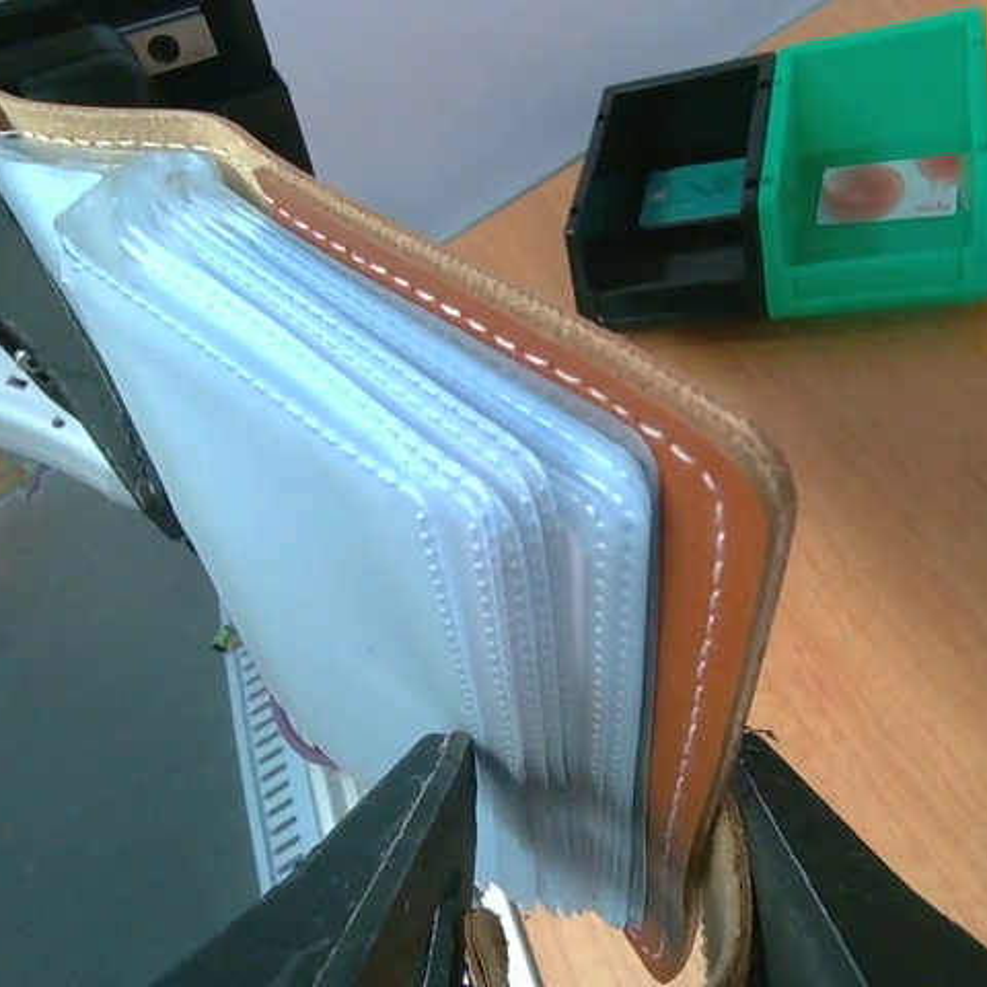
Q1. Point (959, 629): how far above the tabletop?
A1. 0.0 centimeters

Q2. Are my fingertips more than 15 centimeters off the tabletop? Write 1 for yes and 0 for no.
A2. 1

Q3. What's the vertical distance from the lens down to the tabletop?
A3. 39.2 centimeters

